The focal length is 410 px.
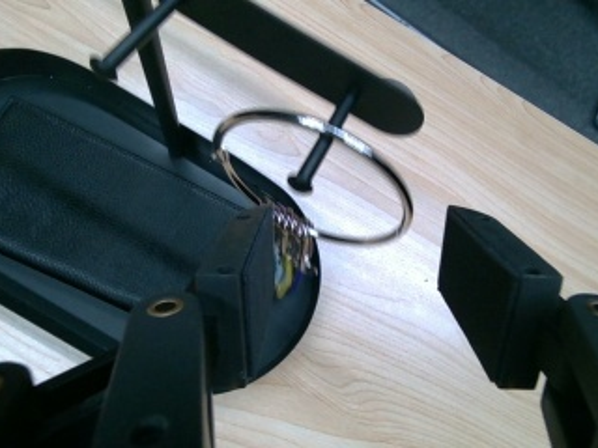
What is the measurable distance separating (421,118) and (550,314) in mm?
84

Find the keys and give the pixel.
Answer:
(292, 251)

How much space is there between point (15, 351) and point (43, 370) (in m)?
0.02

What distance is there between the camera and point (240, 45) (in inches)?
5.89

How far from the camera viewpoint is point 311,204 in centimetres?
32.1

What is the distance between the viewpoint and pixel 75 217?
272 millimetres

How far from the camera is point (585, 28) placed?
52.76 inches

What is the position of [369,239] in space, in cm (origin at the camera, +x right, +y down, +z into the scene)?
(5.6, 1.3, 31.9)

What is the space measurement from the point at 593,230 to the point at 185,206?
1.165ft

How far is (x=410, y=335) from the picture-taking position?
1.001 feet

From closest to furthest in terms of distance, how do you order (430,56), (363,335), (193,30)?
1. (363,335)
2. (193,30)
3. (430,56)

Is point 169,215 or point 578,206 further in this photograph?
point 578,206

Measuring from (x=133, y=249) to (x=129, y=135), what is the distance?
0.308ft

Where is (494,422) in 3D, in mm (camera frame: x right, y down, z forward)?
(148, 151, 297)

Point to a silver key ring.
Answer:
(314, 174)

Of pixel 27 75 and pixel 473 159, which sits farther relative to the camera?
pixel 473 159

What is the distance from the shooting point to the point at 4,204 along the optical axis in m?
0.27

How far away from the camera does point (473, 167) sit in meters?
0.35

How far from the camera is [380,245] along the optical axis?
1.050ft
